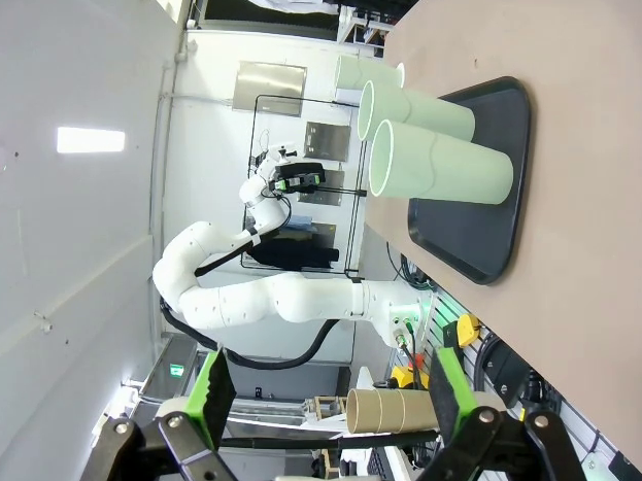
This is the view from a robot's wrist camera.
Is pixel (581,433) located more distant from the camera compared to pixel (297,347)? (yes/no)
no
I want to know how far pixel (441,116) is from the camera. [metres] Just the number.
0.48
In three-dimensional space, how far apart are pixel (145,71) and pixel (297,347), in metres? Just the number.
3.61
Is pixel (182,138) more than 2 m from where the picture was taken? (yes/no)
yes
